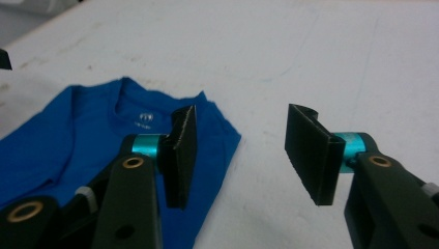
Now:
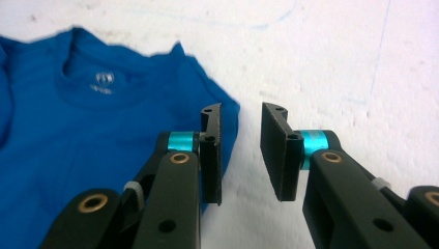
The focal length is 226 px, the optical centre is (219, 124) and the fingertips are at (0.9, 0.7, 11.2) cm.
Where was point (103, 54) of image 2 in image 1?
[143, 97]
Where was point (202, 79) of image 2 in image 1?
[219, 120]
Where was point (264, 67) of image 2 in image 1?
[267, 113]
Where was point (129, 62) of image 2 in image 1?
[164, 104]
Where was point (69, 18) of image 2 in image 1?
[117, 68]
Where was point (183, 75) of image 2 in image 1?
[205, 116]
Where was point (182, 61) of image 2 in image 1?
[205, 106]
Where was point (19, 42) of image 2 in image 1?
[81, 86]
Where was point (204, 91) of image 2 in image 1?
[220, 128]
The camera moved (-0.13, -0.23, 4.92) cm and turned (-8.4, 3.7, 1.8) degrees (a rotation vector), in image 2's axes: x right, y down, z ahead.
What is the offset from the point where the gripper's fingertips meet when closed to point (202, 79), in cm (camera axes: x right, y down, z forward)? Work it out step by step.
Match in image 1: (219, 120)
Lens distortion: small
With the camera's turn undone = (219, 120) rotated by (8.4, -3.7, -1.8) degrees = (204, 87)
Shift in y = 87 − 79 = 8 px, too small to triangulate
Depth ≈ 15.8 cm
Right of the camera = (x − centre x) × depth ÷ focal length = (202 − 219) × 15.8 ÷ 226 = -1.2 cm
Down from the camera = (y − centre y) × depth ÷ focal length = (79 − 124) × 15.8 ÷ 226 = -3.1 cm
Offset = (right, down, depth) − fingertips = (-1.2, -3.1, 15.8) − (0.9, 0.7, 11.2) = (-2.1, -3.8, 4.6) cm
Between the fingers? no
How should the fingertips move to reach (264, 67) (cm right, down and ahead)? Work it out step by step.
Match in image 1: (267, 113)
Lens distortion: small
With the camera's turn undone = (267, 113) rotated by (8.4, -3.7, -1.8) degrees = (252, 78)
Shift in x = 252 − 264 = -12 px
Pixels from centre = 252 − 219 = 33 px
Depth = (focal length × move right − pixels from centre × move ahead) ÷ shift = (226 × (-0.13) − 33 × 4.92) ÷ (-12) = (-29.38 − 162.36) ÷ (-12) = -191.74 ÷ (-12) = 16.0 cm
Right of the camera = (x − centre x) × depth ÷ focal length = (264 − 219) × 16.0 ÷ 226 = 3.2 cm
Down from the camera = (y − centre y) × depth ÷ focal length = (67 − 124) × 16.0 ÷ 226 = -4.0 cm
Offset = (right, down, depth) − fingertips = (3.2, -4.0, 16.0) − (0.9, 0.7, 11.2) = (2.3, -4.7, 4.8) cm
Between the fingers? no
